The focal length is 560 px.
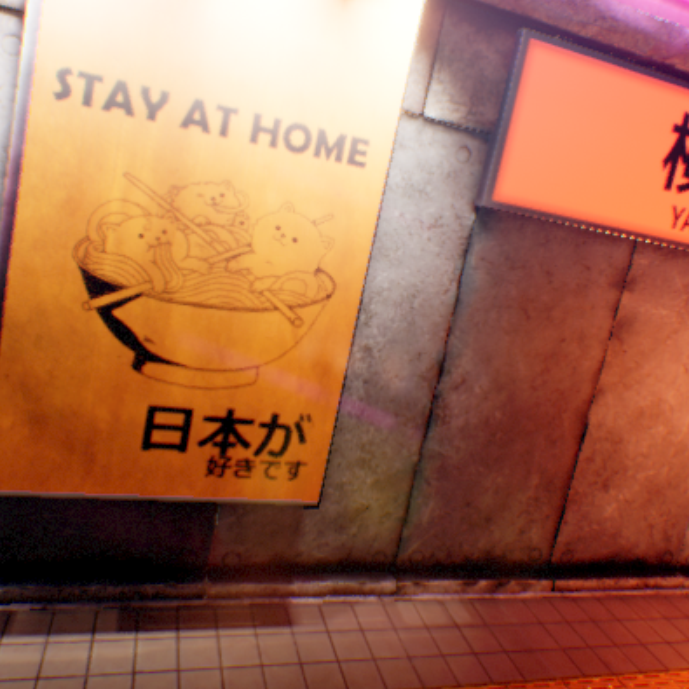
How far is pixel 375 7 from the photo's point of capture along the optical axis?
3.97 m

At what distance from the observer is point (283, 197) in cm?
419

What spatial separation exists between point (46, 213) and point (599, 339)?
5642mm

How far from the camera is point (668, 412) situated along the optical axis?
7.00 m

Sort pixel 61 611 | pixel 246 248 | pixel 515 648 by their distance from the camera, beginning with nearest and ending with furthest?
pixel 246 248 → pixel 61 611 → pixel 515 648

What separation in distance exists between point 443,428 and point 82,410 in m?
3.55

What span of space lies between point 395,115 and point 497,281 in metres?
2.22

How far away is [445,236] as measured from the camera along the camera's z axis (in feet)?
17.9

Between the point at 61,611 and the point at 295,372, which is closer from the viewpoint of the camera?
the point at 295,372

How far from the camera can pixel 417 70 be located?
4.82 metres

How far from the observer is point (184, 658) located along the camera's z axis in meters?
4.95

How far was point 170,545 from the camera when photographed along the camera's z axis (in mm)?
5522

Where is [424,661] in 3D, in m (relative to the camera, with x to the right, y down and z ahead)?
(0.72, 2.85, 5.52)

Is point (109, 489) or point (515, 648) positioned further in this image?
point (515, 648)

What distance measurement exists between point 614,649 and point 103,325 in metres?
6.02

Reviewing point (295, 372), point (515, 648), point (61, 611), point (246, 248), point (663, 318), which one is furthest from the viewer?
point (663, 318)

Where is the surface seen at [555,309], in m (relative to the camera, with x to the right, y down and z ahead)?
(2.27, -0.41, 6.09)

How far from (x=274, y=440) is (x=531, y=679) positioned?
333cm

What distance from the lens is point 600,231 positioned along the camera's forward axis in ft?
19.0

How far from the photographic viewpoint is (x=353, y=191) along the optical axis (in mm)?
4341

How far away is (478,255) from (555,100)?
1653 millimetres

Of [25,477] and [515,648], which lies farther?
[515,648]

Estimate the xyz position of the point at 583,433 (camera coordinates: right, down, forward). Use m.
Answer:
(2.74, 0.98, 6.68)
